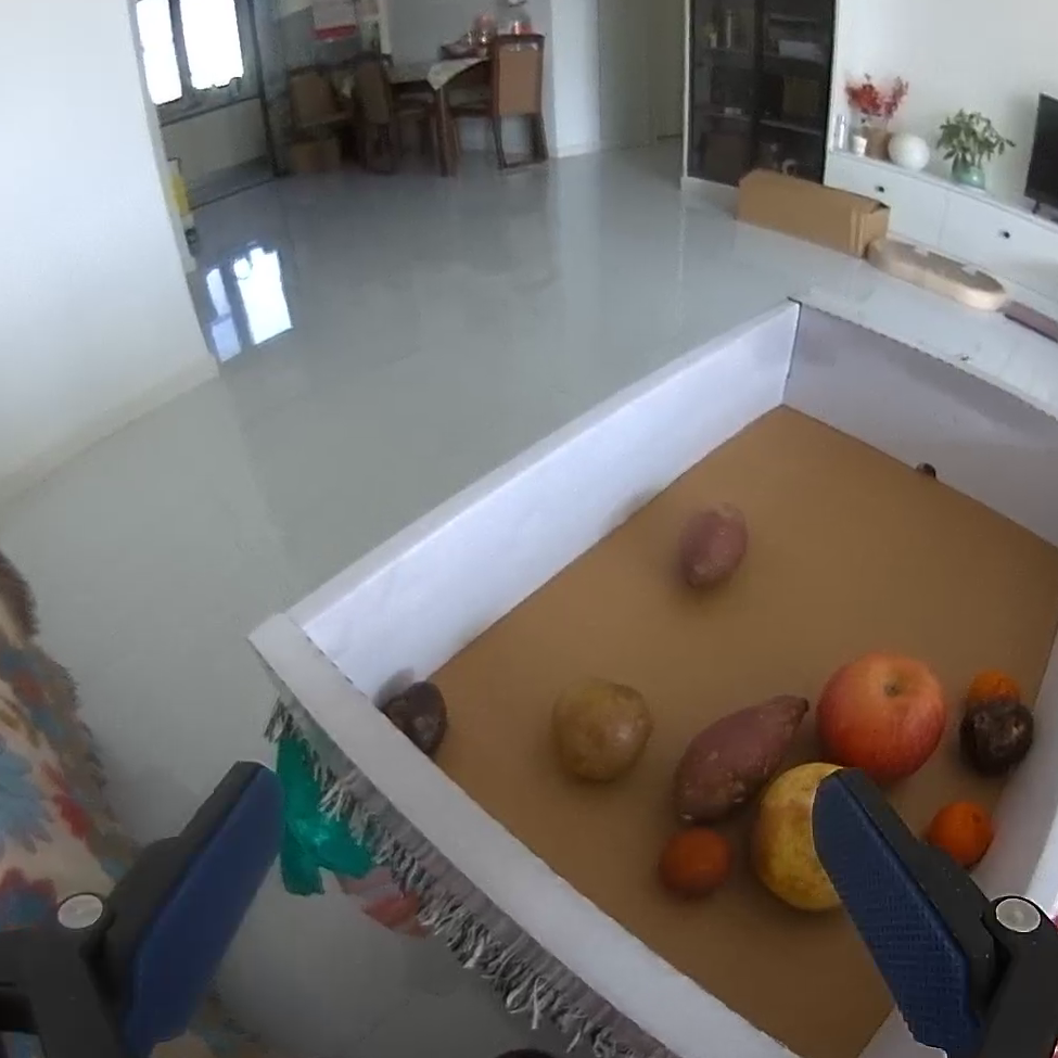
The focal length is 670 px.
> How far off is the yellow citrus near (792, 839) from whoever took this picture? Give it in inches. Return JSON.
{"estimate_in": 9.6}
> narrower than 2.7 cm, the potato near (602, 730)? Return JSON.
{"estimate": false}
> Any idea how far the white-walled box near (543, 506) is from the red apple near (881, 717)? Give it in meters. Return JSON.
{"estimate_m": 0.205}
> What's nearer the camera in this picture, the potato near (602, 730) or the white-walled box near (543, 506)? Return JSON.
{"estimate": "potato"}
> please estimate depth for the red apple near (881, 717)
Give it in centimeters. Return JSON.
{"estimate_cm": 27.6}
